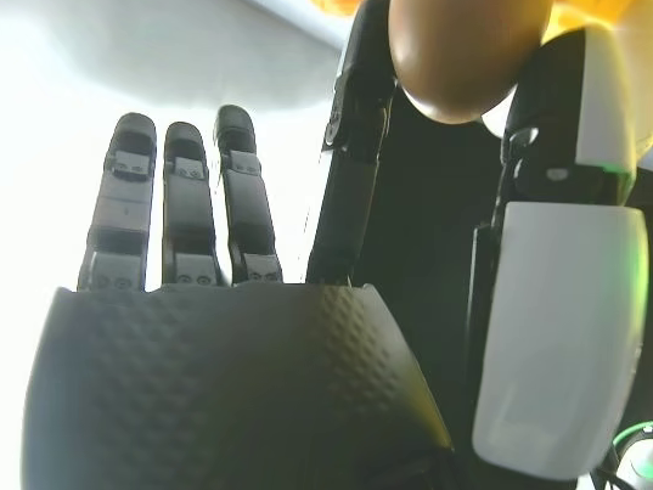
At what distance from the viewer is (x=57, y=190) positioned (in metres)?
0.278

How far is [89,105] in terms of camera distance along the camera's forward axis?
278 mm

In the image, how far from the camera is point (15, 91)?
24.9 centimetres

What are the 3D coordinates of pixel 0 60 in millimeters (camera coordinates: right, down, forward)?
(-209, -119, 239)

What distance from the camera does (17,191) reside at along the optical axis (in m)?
0.263

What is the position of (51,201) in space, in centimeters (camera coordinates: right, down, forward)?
(-20.1, -3.2, 27.7)

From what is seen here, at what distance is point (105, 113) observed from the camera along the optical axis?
28.7 cm

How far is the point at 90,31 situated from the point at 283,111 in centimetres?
17.5

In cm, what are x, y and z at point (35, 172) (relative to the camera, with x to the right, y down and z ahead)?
(-20.5, -5.2, 26.7)

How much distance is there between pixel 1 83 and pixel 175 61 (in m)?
0.120

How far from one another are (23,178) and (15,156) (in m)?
0.015

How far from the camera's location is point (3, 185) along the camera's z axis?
25.7 centimetres

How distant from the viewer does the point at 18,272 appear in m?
0.272

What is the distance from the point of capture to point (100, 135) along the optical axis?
0.289m

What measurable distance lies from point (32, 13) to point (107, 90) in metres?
0.061

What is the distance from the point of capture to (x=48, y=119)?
26.4 cm
